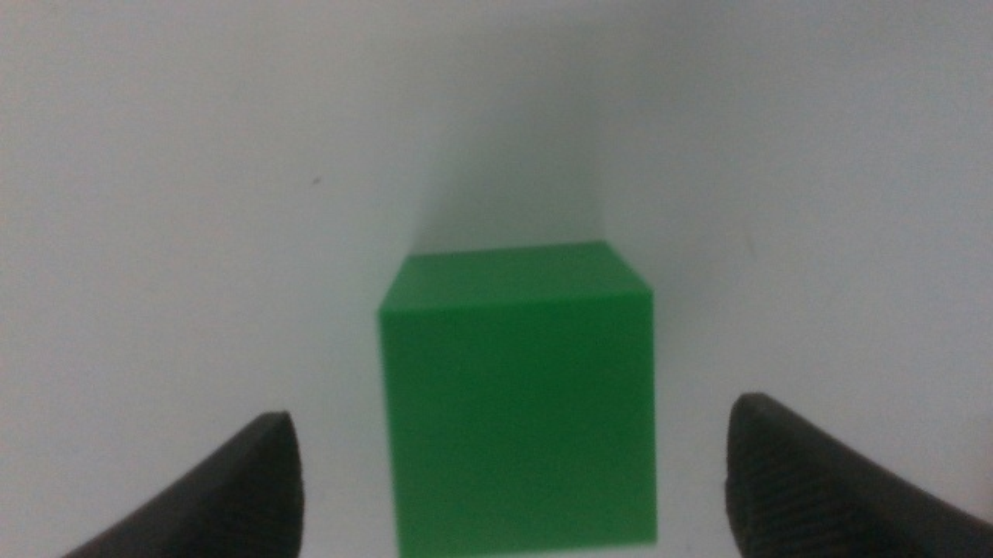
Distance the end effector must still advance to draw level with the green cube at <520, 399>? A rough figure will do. 1cm.
